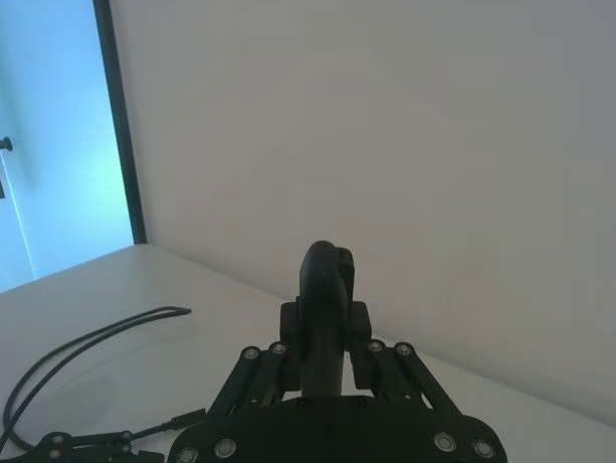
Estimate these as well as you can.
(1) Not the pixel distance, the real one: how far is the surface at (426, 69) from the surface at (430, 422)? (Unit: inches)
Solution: Straight line: 12.4in.
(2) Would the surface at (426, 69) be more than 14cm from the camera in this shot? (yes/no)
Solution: Yes.
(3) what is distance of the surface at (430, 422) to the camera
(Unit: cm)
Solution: It's about 10.4cm away.
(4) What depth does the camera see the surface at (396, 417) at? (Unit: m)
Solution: 0.106m or so.
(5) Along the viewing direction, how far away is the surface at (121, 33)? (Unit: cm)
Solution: That's 62.0cm.
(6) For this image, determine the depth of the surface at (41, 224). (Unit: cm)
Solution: Maybe 112.6cm.
